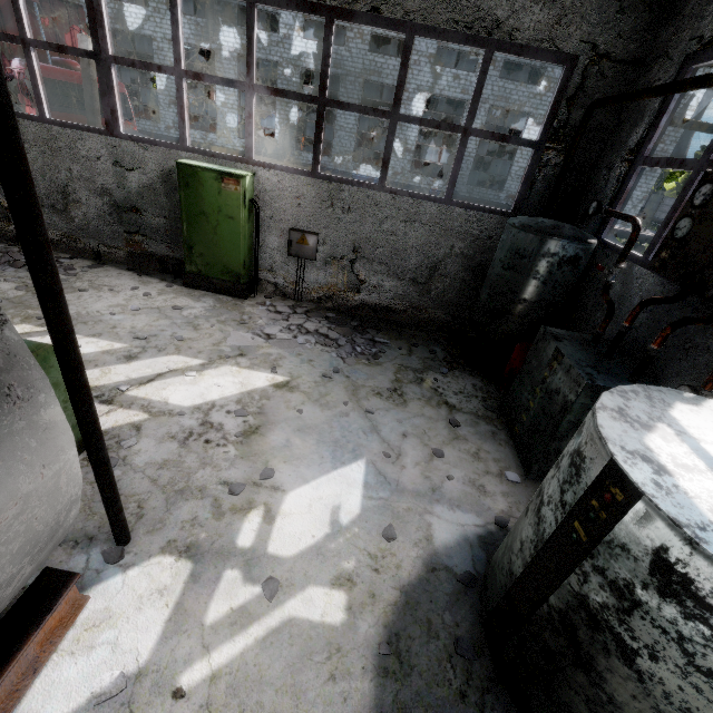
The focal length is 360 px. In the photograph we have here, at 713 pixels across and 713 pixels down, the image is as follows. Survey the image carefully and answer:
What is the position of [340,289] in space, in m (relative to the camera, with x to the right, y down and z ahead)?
(-0.36, -1.52, 8.02)

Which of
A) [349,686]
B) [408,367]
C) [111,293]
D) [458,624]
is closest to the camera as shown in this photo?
[349,686]

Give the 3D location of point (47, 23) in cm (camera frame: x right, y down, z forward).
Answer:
(-1133, -1218, 1306)

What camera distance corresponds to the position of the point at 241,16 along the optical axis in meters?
34.4

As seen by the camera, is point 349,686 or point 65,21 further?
point 65,21

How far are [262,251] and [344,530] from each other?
20.0 ft

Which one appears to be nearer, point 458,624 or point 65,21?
point 458,624

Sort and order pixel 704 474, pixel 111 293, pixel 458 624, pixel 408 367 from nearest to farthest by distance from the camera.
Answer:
pixel 704 474 → pixel 458 624 → pixel 408 367 → pixel 111 293

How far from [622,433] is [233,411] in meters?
4.26

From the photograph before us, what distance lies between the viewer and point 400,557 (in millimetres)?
3543

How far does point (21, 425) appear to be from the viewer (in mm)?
1547

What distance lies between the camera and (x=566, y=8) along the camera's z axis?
17.6 feet

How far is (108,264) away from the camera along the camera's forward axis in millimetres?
8164

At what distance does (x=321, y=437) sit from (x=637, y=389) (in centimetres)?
340

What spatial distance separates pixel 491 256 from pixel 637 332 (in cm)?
332

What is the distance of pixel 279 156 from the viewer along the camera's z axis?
26.5 m

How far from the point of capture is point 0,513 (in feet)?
4.96

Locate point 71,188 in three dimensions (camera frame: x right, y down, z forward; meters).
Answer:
(-6.00, -3.54, 7.52)

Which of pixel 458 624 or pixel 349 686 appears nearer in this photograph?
pixel 349 686

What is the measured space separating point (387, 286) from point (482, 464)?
440cm

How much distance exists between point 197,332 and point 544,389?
564 cm

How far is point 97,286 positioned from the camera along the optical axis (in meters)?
7.18

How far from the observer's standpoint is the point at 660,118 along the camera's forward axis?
5078 mm
